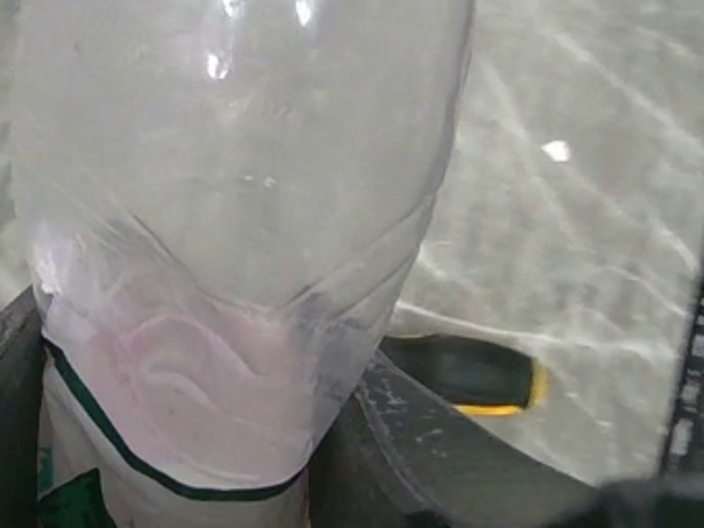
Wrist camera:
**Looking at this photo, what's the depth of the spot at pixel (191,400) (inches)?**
Close to 3.8 in.

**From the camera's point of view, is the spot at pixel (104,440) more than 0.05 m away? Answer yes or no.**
Yes.

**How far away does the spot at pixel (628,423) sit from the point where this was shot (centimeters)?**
The camera is 38.7 cm from the spot at pixel (628,423).

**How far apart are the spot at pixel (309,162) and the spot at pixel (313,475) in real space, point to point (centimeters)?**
Somewhere around 4.6 cm.

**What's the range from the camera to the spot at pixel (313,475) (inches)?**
Its depth is about 4.6 in.

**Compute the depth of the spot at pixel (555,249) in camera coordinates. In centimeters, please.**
It's roughly 40.1 cm from the lens.

